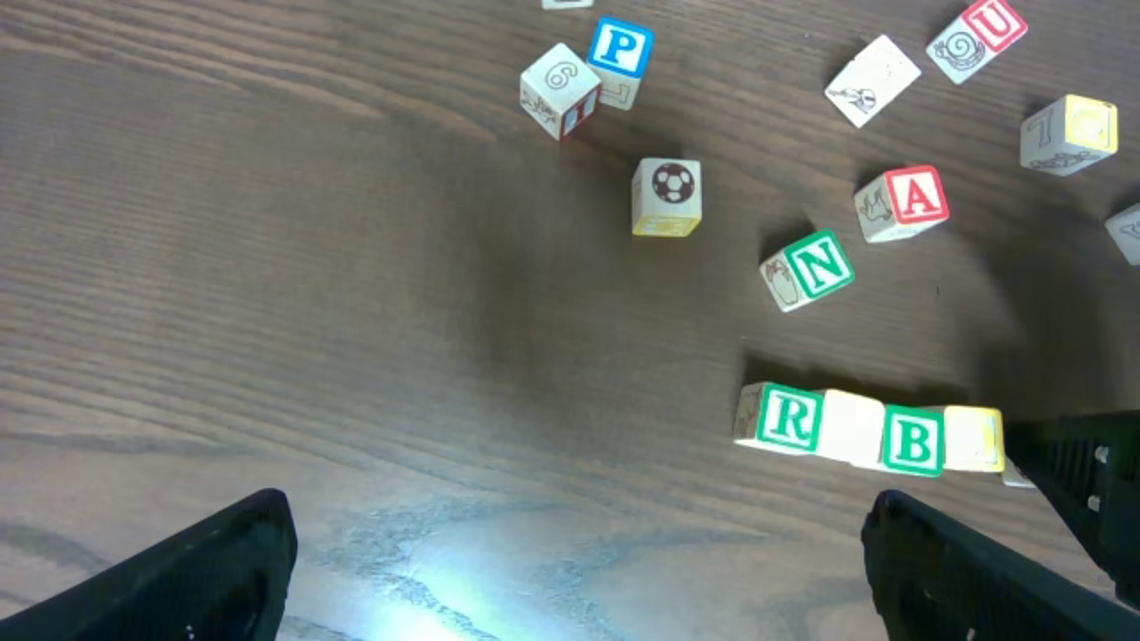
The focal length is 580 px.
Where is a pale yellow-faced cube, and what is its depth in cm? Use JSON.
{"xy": [667, 178], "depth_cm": 28.3}
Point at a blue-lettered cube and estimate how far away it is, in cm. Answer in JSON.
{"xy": [624, 41], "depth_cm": 29.6}
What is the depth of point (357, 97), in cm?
31.1
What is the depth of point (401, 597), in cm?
26.7
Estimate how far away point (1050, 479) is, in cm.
25.6
